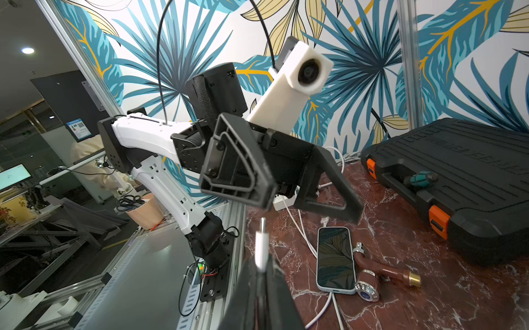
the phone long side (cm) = 14.5
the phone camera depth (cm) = 39.3
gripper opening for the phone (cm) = 7.5
